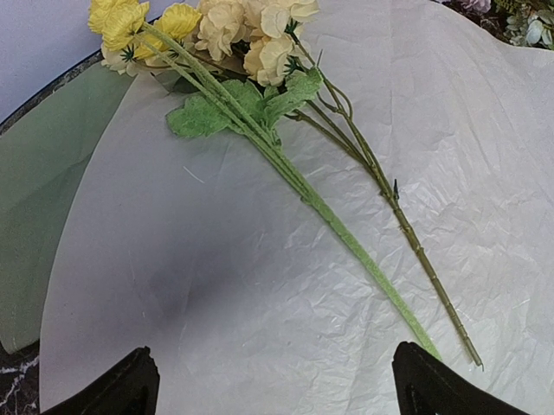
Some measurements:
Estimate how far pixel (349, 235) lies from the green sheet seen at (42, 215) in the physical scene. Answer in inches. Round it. 11 in.
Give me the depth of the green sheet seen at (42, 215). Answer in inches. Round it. 9 in.
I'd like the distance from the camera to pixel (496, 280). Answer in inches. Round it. 8 in.
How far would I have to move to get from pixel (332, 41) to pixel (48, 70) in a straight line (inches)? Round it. 15 in.
